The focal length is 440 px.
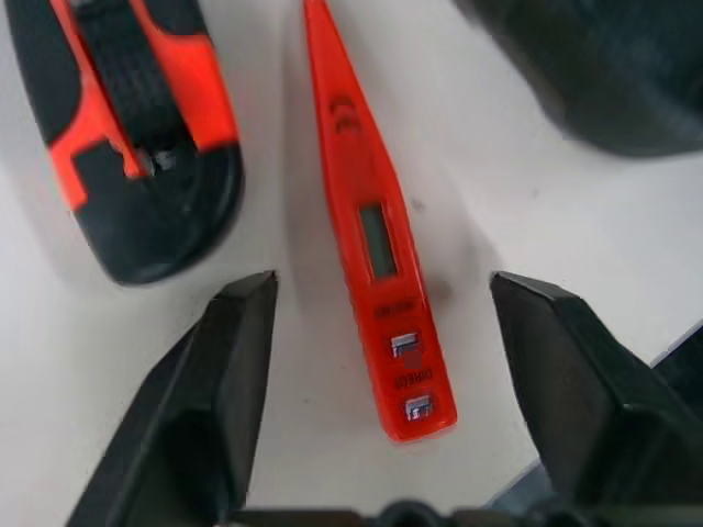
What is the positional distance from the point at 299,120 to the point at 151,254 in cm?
4.6

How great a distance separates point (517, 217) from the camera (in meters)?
0.111

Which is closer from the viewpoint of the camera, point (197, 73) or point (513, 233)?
point (197, 73)

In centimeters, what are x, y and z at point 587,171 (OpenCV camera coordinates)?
(6.2, -2.5, 11.3)

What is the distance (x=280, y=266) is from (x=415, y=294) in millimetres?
32

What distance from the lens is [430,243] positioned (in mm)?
108

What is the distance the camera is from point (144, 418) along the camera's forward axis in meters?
0.062

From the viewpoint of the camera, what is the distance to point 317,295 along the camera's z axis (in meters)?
0.104

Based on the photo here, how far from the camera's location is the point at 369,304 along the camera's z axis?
0.314 ft

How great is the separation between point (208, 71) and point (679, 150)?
0.360 ft

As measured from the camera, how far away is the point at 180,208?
3.53 inches

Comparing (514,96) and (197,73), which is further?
(514,96)

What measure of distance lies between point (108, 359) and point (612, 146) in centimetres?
13.2

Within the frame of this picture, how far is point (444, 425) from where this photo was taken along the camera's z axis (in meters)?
0.096

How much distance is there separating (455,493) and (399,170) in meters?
0.081

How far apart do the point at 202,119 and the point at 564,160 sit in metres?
0.089

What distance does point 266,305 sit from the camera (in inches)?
3.88

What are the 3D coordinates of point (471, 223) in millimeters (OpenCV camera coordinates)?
(30, -11, 109)

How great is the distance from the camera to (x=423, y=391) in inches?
3.78

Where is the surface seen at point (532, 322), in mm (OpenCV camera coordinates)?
(37, 12, 88)
